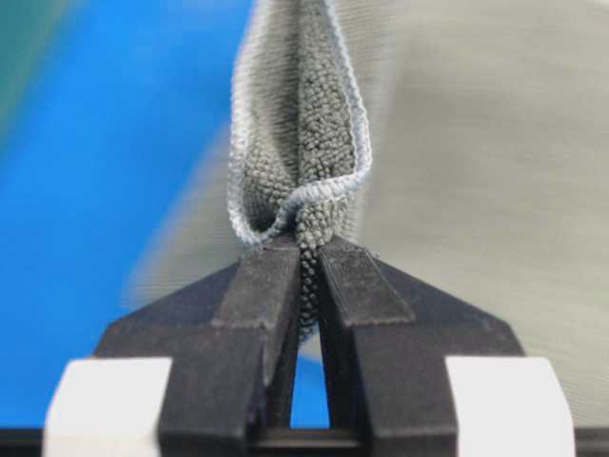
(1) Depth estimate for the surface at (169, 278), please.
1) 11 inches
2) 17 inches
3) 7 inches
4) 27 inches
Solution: 1) 11 inches
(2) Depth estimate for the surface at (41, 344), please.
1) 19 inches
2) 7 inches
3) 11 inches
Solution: 3) 11 inches
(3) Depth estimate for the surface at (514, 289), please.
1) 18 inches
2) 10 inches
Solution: 2) 10 inches
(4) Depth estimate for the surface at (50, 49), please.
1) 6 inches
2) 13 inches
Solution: 2) 13 inches
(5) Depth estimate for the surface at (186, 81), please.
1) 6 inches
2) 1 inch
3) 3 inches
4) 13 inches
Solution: 4) 13 inches
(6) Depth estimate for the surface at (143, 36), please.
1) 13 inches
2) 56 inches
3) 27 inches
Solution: 1) 13 inches
